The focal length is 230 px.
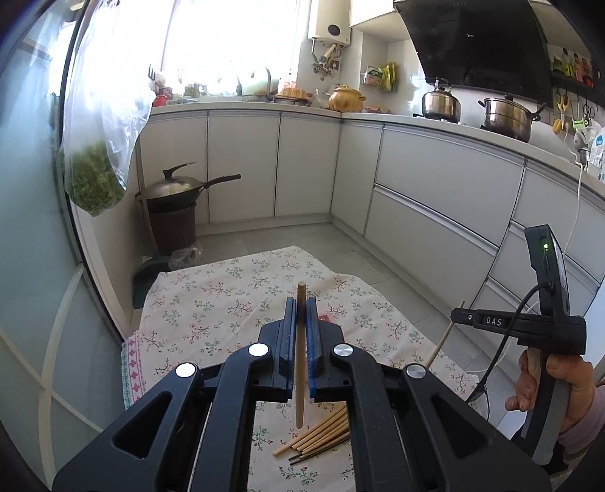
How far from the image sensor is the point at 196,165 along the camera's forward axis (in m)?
1.104

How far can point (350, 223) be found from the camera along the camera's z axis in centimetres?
143.3

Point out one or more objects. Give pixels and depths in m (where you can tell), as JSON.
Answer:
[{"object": "dark brown bin", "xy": [172, 229], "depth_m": 0.953}, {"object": "steel kettle", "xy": [441, 102], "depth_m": 0.874}, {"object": "yellow clay pot", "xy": [345, 98], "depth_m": 1.197}, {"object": "floral tablecloth", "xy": [227, 299], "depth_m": 0.519}, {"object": "black range hood", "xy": [477, 42]}, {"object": "lidded wok", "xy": [178, 187], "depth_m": 0.878}]

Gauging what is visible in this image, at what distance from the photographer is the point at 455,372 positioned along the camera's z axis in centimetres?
36.5

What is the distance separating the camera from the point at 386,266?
1228 millimetres

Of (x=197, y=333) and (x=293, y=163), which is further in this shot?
(x=293, y=163)

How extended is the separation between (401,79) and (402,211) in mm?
1224

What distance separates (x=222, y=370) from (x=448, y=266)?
0.977 meters

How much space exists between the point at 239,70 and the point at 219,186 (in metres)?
1.036

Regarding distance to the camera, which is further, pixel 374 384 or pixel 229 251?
pixel 229 251

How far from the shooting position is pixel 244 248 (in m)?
1.271

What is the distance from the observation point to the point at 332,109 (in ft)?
4.198

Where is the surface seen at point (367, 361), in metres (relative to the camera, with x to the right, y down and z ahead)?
(0.023, 0.040, 0.073)

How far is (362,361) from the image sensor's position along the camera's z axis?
0.242 feet

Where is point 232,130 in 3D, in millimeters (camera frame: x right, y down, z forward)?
(-376, -624, 1099)

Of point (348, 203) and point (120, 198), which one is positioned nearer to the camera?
point (120, 198)

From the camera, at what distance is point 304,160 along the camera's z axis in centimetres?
135.8

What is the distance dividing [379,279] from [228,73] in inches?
70.40
